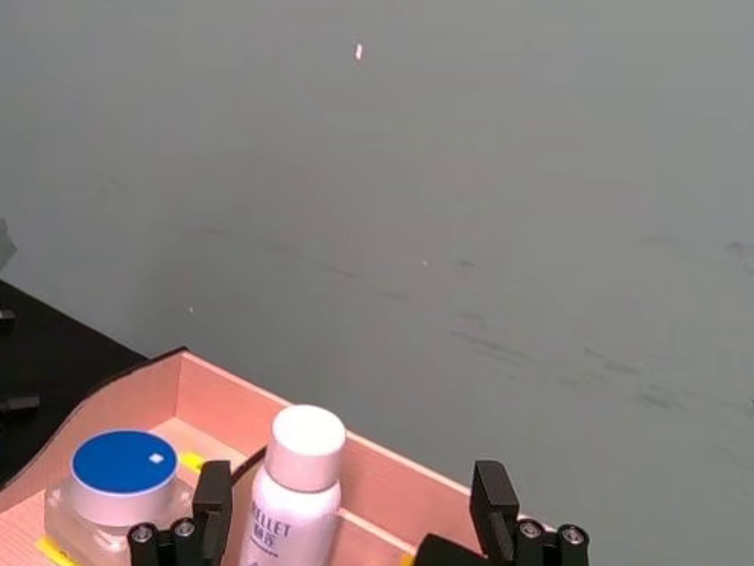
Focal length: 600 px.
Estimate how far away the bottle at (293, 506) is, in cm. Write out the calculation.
Physical size ≈ 4.0 cm
Edges: (252, 499), (337, 515)
Apparent size = √((337 - 252)² + (515 - 499)²) = 86 px
Distance from the camera = focal length · physical size / apparent size = 600 · 4.0 / 86 = 27.9 cm
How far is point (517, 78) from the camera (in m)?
0.424
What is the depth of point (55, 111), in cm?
67.9
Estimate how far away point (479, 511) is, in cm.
15.3
